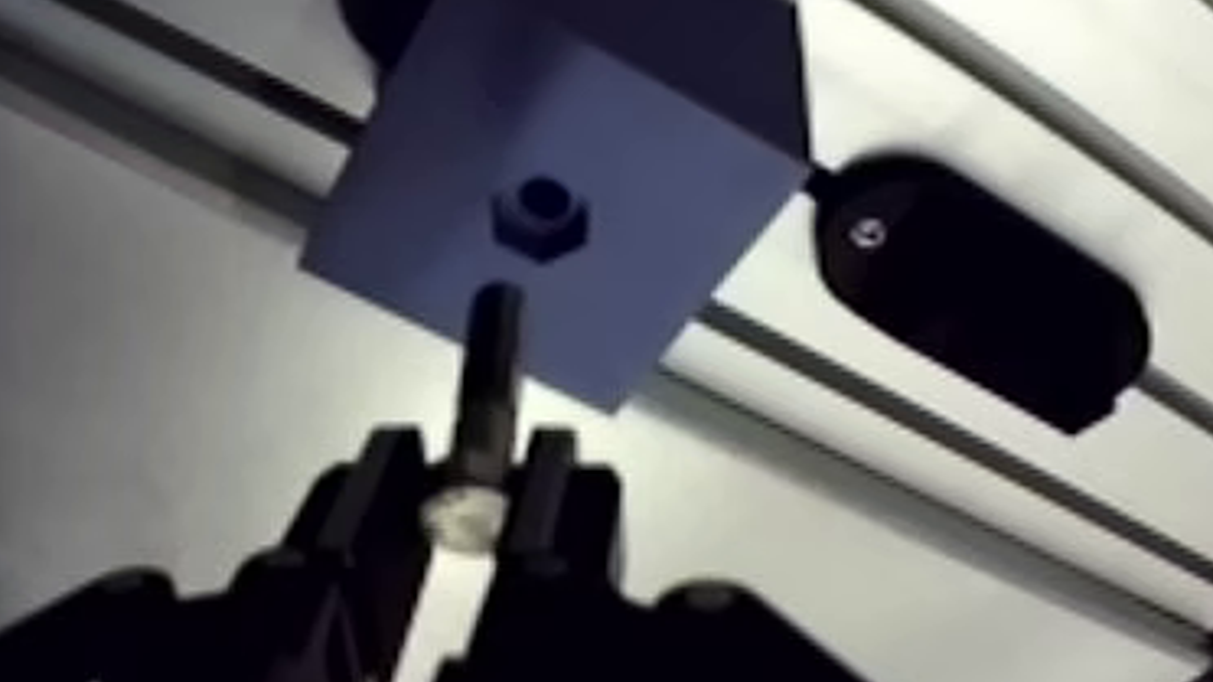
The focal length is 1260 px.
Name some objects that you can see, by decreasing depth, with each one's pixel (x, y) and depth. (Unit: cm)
black oval plastic part: [921, 252]; 30.1 cm
hex nut: [539, 220]; 24.3 cm

